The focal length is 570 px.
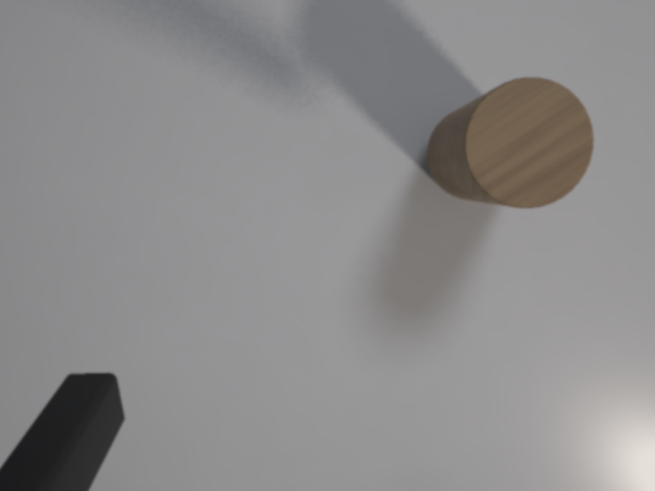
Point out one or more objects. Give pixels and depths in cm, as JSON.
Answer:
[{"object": "cylinder", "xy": [514, 145], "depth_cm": 13.9}]

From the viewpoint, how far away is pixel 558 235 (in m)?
0.198

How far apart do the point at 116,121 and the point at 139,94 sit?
1.2 centimetres

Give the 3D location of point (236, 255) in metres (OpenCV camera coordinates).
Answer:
(-0.032, 0.003, 0.200)

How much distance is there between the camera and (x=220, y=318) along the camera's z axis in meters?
0.203

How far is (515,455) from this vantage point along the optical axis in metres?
0.208

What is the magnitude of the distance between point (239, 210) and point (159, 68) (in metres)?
0.055

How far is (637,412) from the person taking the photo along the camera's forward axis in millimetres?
205

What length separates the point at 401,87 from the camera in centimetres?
19.3

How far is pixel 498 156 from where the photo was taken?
13.9cm

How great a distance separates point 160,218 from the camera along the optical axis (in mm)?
199

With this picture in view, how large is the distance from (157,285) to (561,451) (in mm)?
157

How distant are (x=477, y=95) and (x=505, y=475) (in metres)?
0.137

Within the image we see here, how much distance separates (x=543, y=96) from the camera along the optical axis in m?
0.138

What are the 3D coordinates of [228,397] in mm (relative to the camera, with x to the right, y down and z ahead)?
(-36, 55, 206)
